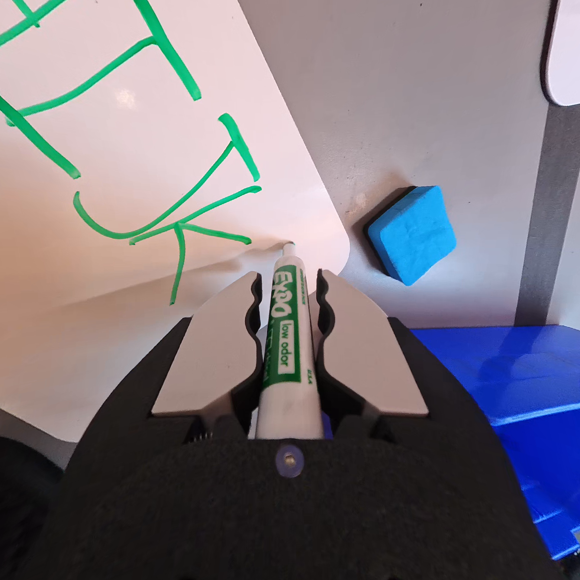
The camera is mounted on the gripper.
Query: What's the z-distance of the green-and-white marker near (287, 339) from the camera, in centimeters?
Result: 8.1 cm
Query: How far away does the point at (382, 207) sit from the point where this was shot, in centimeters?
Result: 16.8 cm
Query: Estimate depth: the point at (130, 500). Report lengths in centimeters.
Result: 4.4 cm
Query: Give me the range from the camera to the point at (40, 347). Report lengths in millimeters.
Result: 137 mm
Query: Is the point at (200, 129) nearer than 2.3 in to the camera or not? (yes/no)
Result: no
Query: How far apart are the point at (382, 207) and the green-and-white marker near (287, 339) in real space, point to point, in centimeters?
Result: 13.1 cm
